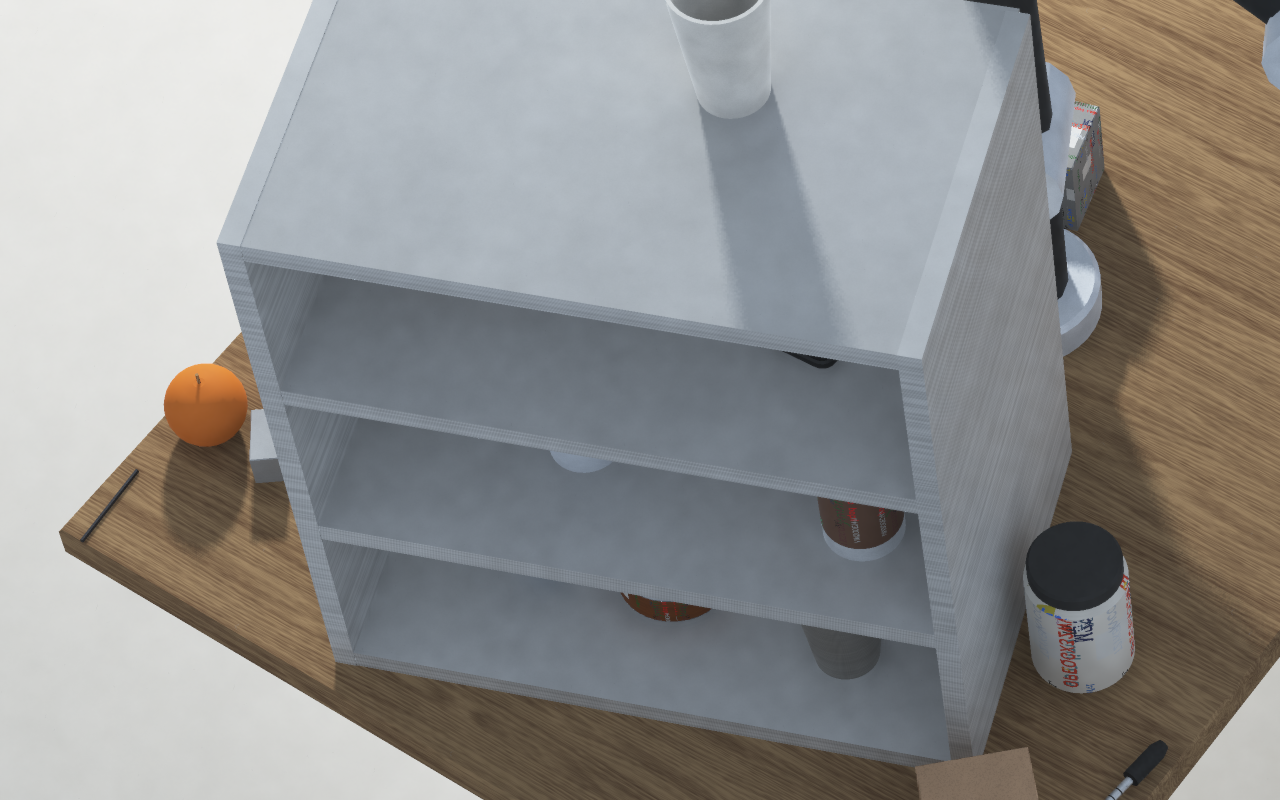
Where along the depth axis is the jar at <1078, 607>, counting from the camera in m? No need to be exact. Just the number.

4.1

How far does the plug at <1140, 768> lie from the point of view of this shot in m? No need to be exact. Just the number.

4.1

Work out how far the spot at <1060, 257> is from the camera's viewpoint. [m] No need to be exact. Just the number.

4.3

